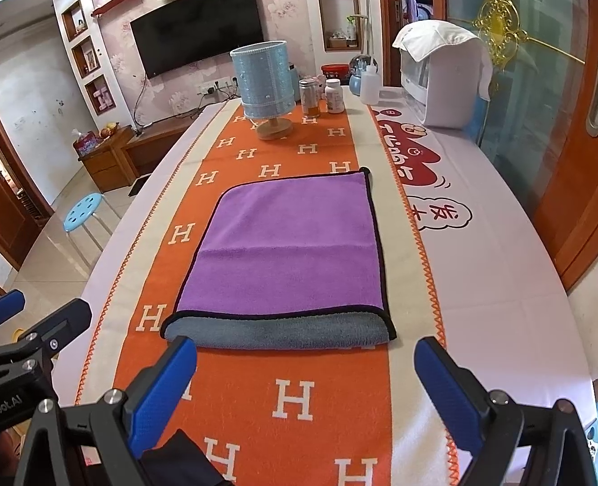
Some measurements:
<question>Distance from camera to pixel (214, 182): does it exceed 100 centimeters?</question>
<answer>No</answer>
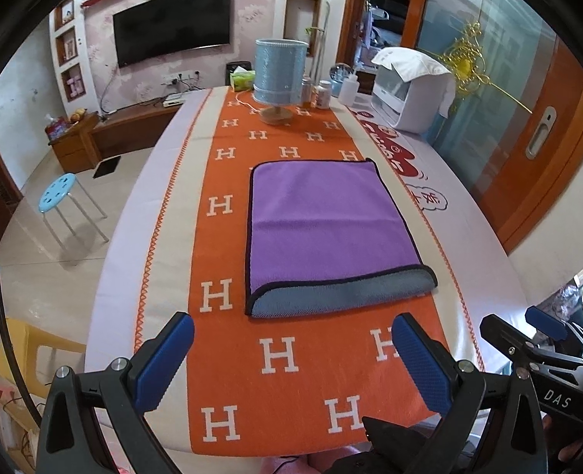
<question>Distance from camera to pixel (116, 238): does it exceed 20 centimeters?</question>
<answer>Yes</answer>
